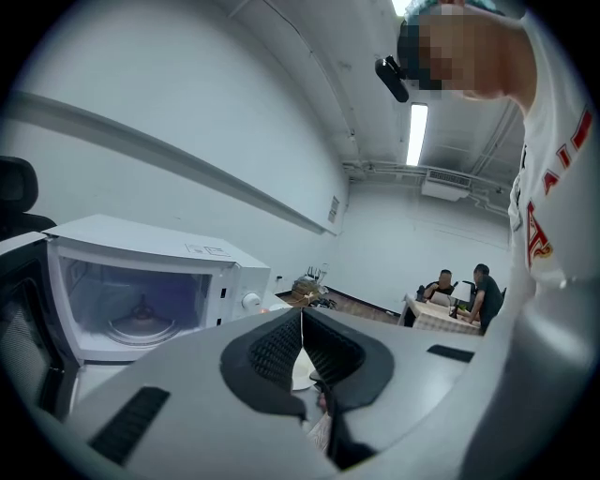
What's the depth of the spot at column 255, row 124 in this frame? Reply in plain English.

I'd estimate 1.15 m.

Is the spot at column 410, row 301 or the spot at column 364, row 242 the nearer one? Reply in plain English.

Looks like the spot at column 410, row 301.

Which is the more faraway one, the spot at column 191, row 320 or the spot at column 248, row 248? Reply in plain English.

The more distant is the spot at column 248, row 248.

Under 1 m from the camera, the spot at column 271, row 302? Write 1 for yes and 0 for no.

1

